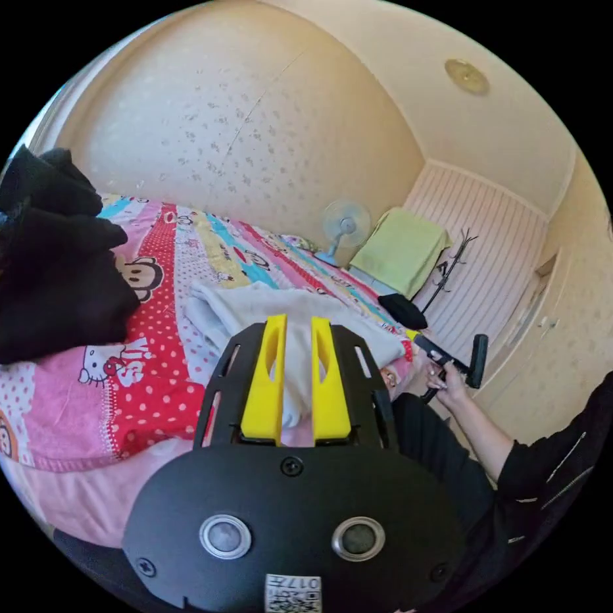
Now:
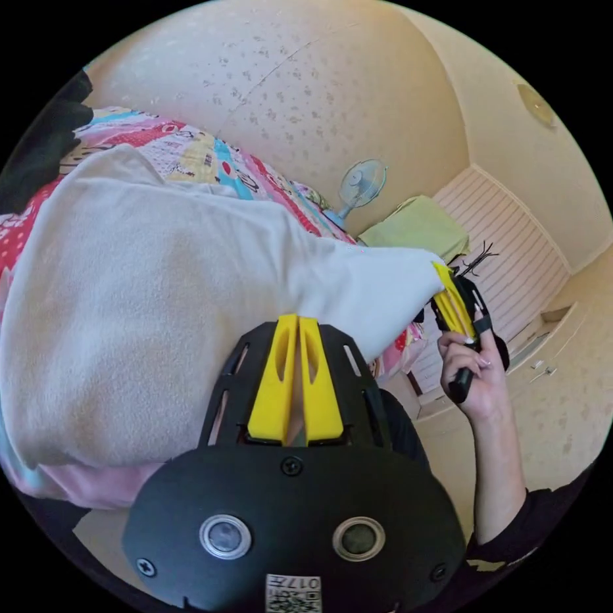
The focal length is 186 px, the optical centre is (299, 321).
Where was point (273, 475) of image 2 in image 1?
on the gripper
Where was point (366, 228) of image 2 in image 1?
[354, 254]
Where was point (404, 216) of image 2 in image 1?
[384, 232]
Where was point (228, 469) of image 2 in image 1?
on the gripper
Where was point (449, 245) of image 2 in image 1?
[432, 245]
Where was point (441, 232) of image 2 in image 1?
[420, 236]
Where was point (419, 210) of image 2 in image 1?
[396, 222]
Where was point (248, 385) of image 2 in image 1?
moved
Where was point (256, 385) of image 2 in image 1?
moved
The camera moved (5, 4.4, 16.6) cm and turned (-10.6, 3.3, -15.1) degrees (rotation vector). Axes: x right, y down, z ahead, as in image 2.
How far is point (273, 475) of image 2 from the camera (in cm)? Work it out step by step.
In image 1: it moves with the camera, so can't triangulate
Depth ≈ 4.3 cm
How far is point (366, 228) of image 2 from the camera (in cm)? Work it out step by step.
In image 1: (354, 254)
Lens distortion: too large to triangulate
Depth ≈ 215.1 cm
